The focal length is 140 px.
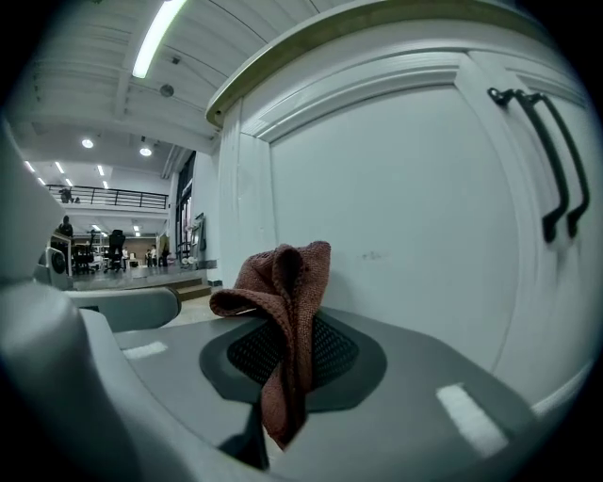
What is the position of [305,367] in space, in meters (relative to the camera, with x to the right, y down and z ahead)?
(0.004, 0.091, 0.078)

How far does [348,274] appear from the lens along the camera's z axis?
0.098m

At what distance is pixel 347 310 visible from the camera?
9.7cm

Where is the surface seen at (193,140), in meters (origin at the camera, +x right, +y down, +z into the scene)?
(-2.098, -1.888, 2.084)

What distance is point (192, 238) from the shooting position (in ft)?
9.102

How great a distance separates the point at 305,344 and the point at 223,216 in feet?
0.556

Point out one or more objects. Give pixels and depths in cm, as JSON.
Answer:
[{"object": "cloth", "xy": [282, 310], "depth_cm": 8.3}]

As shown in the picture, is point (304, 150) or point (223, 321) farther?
point (304, 150)

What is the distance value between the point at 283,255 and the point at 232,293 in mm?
41

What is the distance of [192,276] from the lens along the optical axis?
74.62 inches

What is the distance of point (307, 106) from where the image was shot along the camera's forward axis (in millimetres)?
110

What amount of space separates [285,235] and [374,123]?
0.394 feet

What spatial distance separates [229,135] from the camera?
0.179m

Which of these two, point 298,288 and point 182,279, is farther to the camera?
point 182,279

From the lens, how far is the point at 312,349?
3.24 inches

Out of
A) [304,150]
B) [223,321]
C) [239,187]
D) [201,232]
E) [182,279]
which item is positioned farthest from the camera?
[201,232]

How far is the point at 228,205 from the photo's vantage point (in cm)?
16.7

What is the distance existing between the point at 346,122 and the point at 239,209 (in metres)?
0.138
